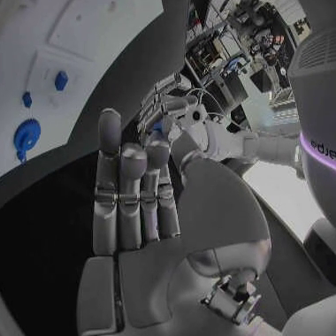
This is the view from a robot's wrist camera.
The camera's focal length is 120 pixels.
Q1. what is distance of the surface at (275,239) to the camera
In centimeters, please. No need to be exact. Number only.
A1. 125

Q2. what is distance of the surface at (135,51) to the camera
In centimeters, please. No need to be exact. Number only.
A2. 24

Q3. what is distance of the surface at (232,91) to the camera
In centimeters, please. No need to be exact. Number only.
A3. 97

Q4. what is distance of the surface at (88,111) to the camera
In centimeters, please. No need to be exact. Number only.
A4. 30

